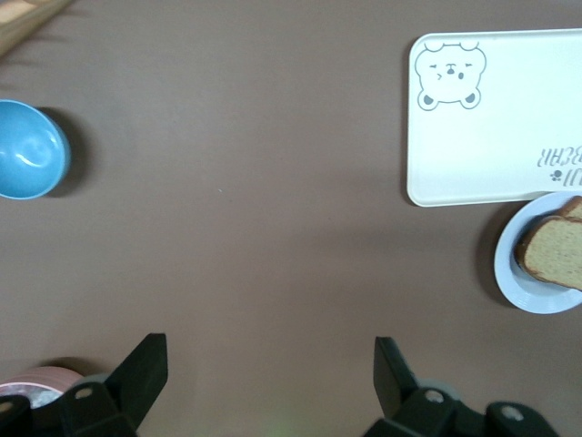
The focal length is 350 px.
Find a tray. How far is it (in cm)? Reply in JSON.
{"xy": [496, 96], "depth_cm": 56.4}
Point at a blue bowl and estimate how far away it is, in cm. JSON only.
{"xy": [35, 150], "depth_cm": 52.3}
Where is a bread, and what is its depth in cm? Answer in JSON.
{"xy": [548, 254], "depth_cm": 56.8}
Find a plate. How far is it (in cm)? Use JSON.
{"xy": [536, 296], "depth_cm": 62.0}
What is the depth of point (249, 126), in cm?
55.0
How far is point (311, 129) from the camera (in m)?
0.56
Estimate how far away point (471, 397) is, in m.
0.68
